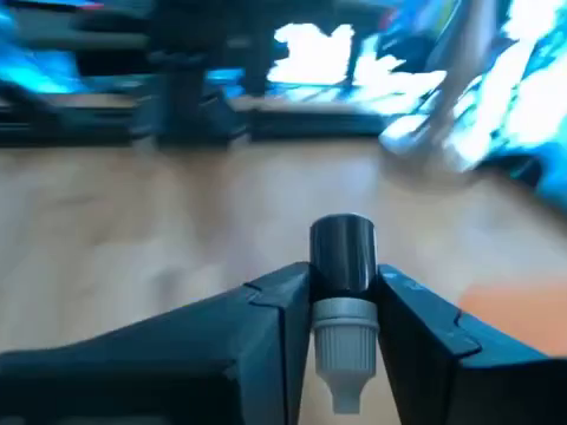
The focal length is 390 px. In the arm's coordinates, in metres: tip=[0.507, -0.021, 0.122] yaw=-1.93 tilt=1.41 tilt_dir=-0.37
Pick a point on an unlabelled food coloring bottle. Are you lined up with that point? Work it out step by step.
Unlabelled food coloring bottle: at (343, 278)
Where the gripper would land, going straight down: (346, 280)
Error right in the image ~ -0.003 m
Error up in the image ~ -0.010 m
Image right, in the arm's axes = (cos(yaw), sin(yaw)) = (cos(-1.93), sin(-1.93)) = (-0.352, -0.936)
Image up, in the arm's axes = (-sin(yaw), cos(yaw)) = (0.936, -0.352)
Move = error right * image right + error up * image up = -0.003 * (-0.352, -0.936) + (-0.010) * (0.936, -0.352) = (-0.008, 0.006) m
Target = tip + move = (0.507, -0.021) + (-0.008, 0.006) = (0.499, -0.015) m
Distance to move = sqrt((-0.008)**2 + 0.006**2) = 0.010 m
Lined up (within 0.02 m)? 0.010 < 0.02, so yes
